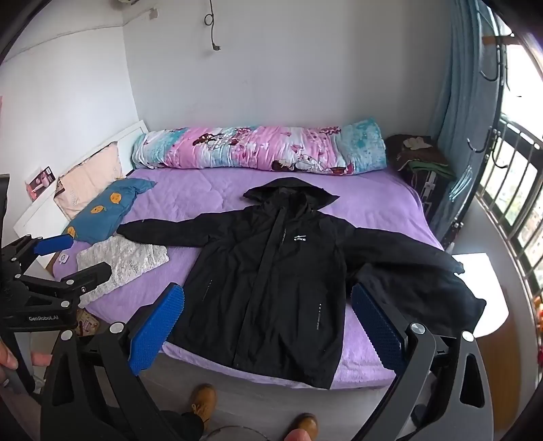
How do the loaded suitcase at (x=421, y=158) and the black hooded jacket at (x=271, y=271) compare, which is closer to the camera?
The black hooded jacket.
Where along the depth axis is the rolled floral quilt at (x=261, y=148), counting from the camera?
49 inches.
Estimate the distance that separates the loaded suitcase at (x=421, y=158) and the spot at (x=351, y=374).
47 inches.
Ranking the spot at (x=163, y=81) and the spot at (x=181, y=251) by distance from the camera, which comes out farther?
The spot at (x=163, y=81).
Range to the purple bed at (x=211, y=190)?
48 inches.
Report the depth value at the spot at (x=436, y=158).
37 inches.
Measure how far the black hooded jacket at (x=271, y=271) and the rolled floral quilt at (x=261, y=148) are from each other.
32 inches.
What distance is the spot at (x=166, y=215) from the camera at?
42 inches.
